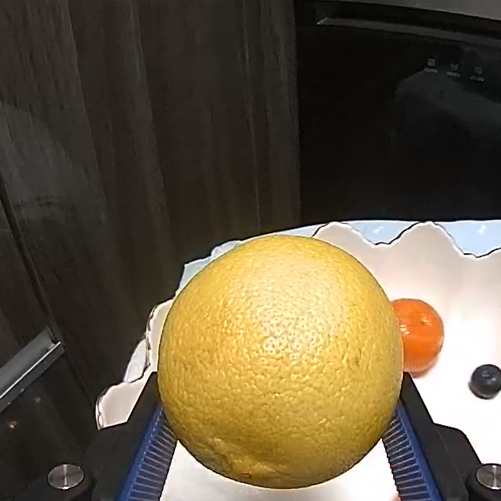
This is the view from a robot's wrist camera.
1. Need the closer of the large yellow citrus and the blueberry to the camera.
the large yellow citrus
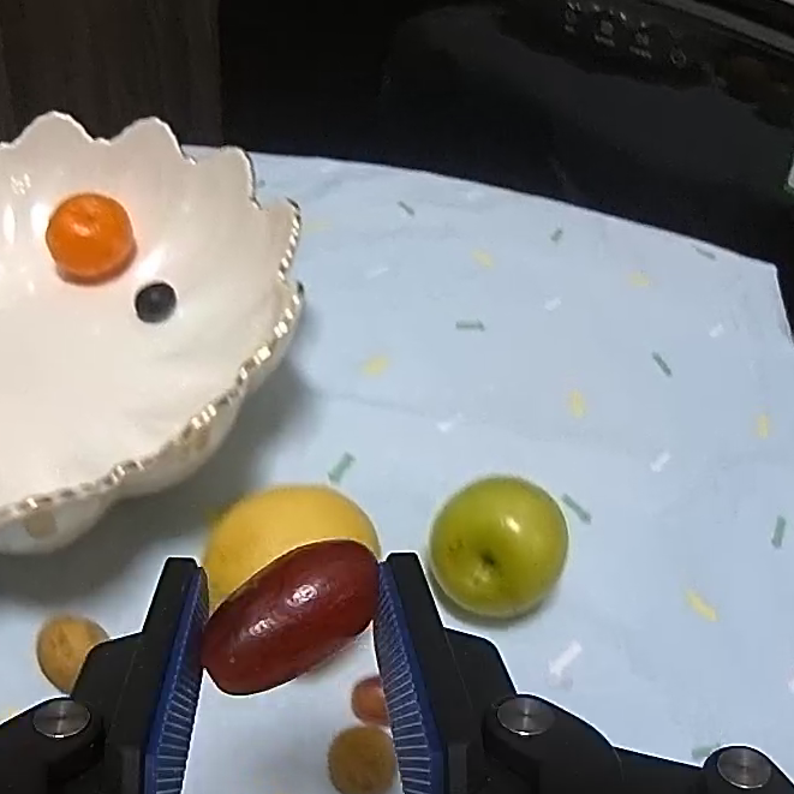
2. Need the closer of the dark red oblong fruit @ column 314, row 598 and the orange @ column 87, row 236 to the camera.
the dark red oblong fruit
